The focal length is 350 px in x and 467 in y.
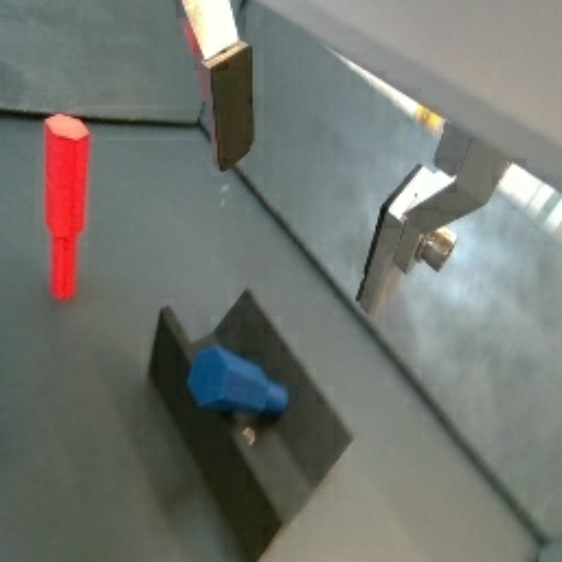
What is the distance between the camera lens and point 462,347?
0.36 m

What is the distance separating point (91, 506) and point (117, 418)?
4.3 cm

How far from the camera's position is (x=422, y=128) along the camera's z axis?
43.5 cm

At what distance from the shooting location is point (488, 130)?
6.2 centimetres

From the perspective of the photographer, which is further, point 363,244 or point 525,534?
point 363,244

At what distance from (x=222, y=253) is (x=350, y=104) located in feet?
0.81

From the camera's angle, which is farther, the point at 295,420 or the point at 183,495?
the point at 295,420

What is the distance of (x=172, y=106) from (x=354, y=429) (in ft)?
1.30

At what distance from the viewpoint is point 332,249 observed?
418 millimetres

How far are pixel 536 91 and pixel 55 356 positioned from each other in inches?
10.21

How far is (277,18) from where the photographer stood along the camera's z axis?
1.772ft

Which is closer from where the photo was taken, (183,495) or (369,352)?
(183,495)

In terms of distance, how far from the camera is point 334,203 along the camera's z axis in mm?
433

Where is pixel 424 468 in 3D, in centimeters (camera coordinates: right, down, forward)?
(13.3, 12.3, 30.1)

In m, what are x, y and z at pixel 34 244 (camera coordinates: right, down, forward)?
(-0.191, -0.023, 0.271)

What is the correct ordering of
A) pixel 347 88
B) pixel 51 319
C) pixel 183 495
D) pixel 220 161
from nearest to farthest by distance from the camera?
pixel 220 161 → pixel 183 495 → pixel 51 319 → pixel 347 88

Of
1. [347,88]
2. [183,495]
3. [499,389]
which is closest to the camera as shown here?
[183,495]

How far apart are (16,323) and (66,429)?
2.78 inches

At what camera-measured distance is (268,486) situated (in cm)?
17.9

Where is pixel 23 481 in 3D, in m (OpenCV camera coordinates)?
(-0.132, 0.078, 0.179)

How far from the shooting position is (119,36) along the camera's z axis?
422 mm

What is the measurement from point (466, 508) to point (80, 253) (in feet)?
1.20

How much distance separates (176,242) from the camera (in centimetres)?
34.4
